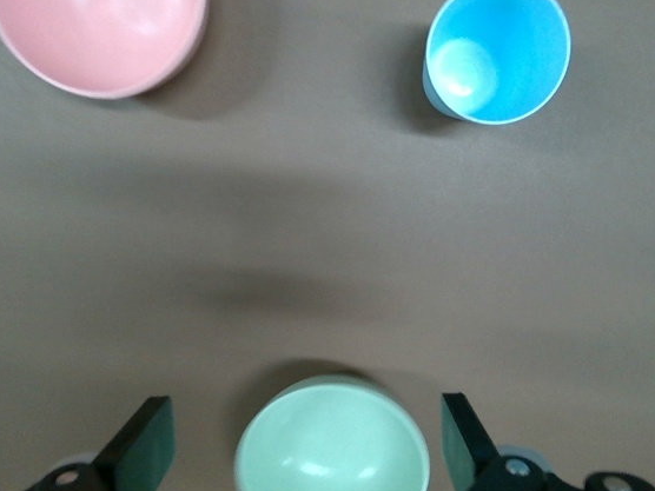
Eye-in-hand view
### How far does the camera sit from the surface at (251, 480)? Measure in m. Answer in a sentence.
I'd say 0.347 m.

### What's the camera's distance to the surface at (325, 52)? Measure in m. Answer in a sentence.
It's about 0.318 m away.

### 0.2 m — is the surface at (474, 320) closer than that to the camera? (Y/N)
N

### what depth is the surface at (145, 343) at
Measure in m. Answer in a sentence.
It's about 0.370 m away.

### What depth does the camera see the surface at (561, 280) at? Measure in m. Answer in a sentence.
Its depth is about 0.340 m.

### Work out how far the surface at (191, 118) is from the camera's viewpoint. Measure in m. Tell me briefly.
0.333 m or so.

